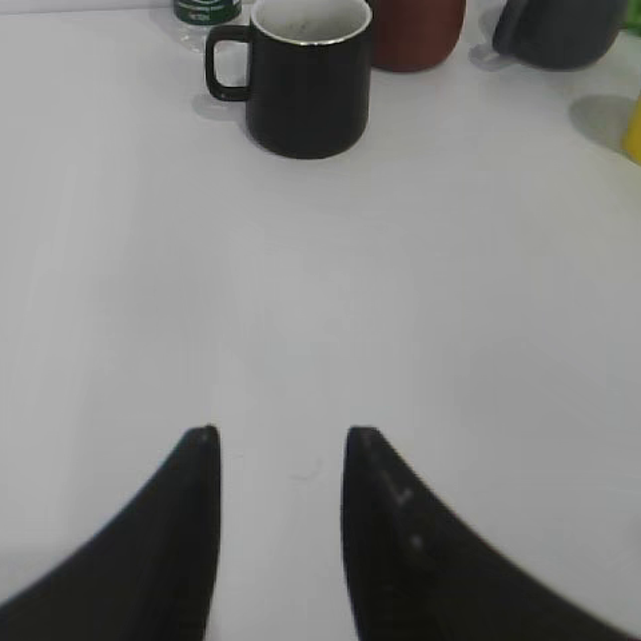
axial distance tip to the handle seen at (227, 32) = 382 millimeters.
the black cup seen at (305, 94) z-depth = 432 millimeters.
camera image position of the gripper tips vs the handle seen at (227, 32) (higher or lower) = Lower.
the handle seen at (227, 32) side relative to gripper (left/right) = Left.
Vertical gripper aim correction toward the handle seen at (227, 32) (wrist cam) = Up.
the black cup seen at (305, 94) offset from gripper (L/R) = 22 millimeters to the right.
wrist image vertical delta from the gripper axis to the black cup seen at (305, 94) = 43 millimeters up.
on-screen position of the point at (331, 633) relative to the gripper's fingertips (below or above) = Below.
